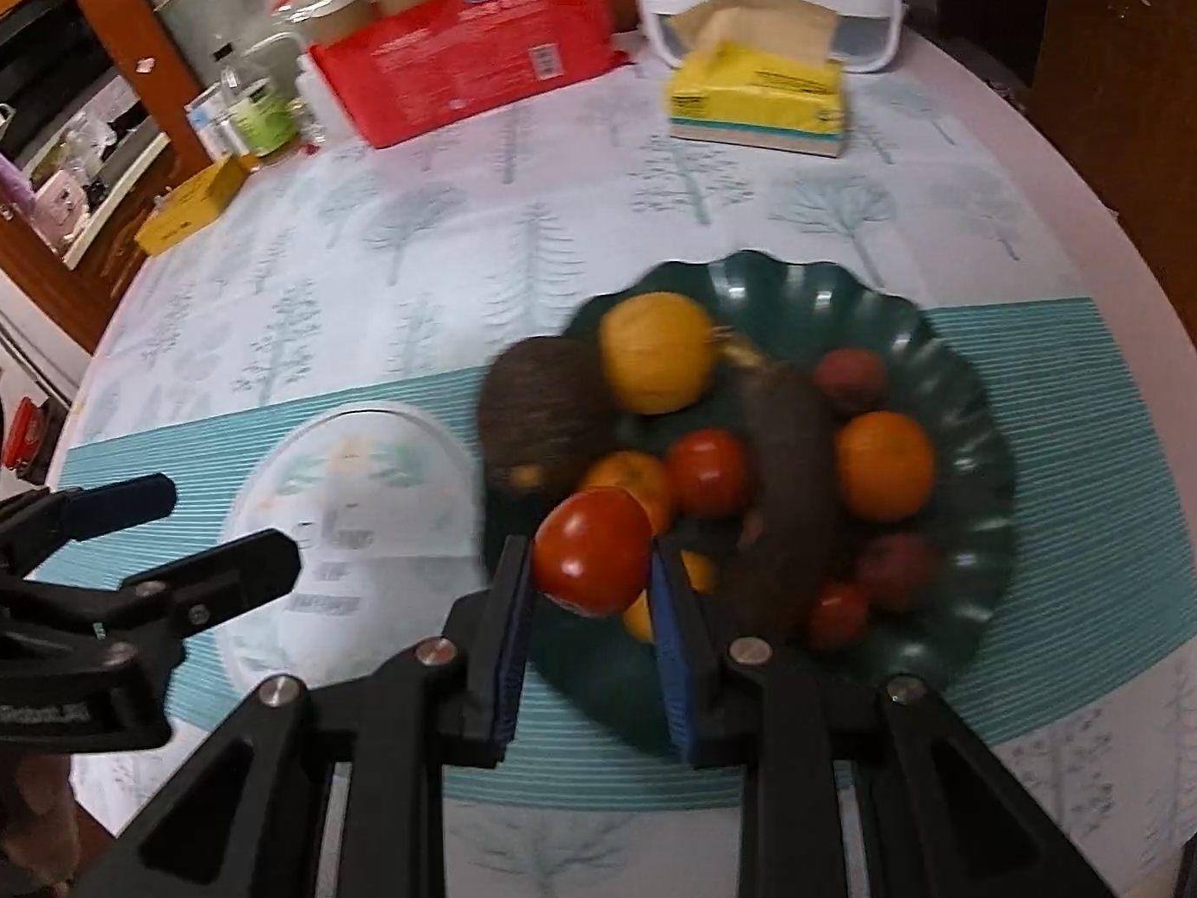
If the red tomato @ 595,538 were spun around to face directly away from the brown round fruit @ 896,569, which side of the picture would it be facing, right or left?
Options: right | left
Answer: left
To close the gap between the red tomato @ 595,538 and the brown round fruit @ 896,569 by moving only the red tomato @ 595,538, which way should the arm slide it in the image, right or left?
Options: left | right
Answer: right
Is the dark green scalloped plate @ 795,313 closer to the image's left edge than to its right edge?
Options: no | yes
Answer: no
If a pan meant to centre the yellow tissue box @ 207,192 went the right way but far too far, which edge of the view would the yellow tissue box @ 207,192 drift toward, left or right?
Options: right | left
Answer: right
